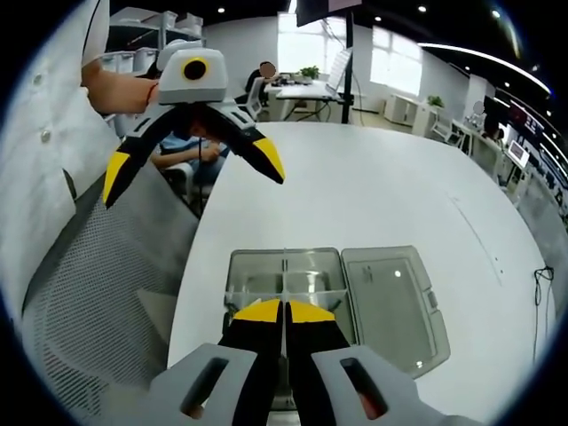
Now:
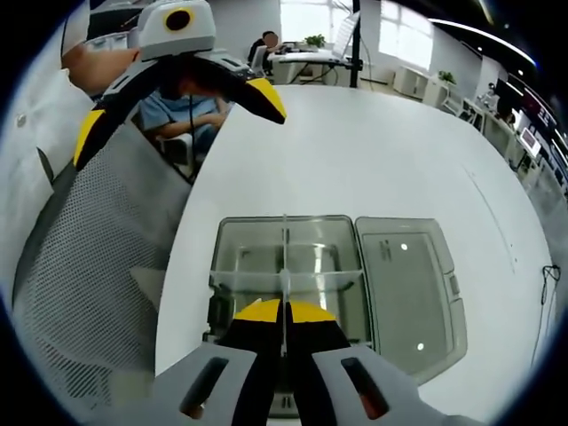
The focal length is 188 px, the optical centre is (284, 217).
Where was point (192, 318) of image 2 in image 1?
[202, 334]
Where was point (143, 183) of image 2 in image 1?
[157, 214]
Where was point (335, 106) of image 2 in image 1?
[327, 144]
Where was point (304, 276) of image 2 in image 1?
[300, 295]
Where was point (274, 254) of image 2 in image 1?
[275, 280]
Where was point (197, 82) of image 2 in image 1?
[207, 130]
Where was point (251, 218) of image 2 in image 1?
[256, 251]
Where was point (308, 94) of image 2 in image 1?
[303, 131]
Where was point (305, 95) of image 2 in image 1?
[300, 133]
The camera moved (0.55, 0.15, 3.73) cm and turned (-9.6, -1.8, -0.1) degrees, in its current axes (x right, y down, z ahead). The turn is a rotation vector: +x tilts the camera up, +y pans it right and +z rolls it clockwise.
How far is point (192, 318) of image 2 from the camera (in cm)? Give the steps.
Match in image 1: (202, 334)
Lens distortion: too large to triangulate
Depth ~ 14.7 cm
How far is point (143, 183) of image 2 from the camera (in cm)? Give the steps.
Match in image 1: (157, 214)
Lens distortion: too large to triangulate
Depth ~ 18.2 cm
